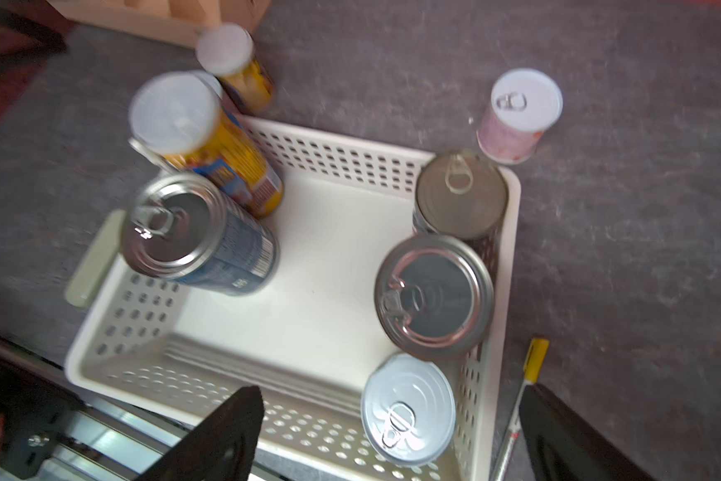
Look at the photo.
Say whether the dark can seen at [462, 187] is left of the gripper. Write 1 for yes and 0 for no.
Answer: 0
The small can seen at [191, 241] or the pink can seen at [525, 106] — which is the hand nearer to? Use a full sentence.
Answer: Between the pink can seen at [525, 106] and the small can seen at [191, 241], the end-of-arm tool is nearest to the small can.
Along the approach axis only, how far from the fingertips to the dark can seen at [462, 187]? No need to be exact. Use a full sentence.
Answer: Depth-wise, along the approach, the dark can seen at [462, 187] lies in front of the fingers by 16 centimeters.
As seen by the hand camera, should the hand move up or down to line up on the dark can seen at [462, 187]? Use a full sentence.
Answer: Pointing the TCP at the dark can seen at [462, 187] means moving it in the image up.
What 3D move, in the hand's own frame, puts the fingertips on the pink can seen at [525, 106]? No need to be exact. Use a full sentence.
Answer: Using the gripper's own axes, the move from the fingertips to the pink can seen at [525, 106] is 15 centimeters to the right, 8 centimeters up and 27 centimeters forward.
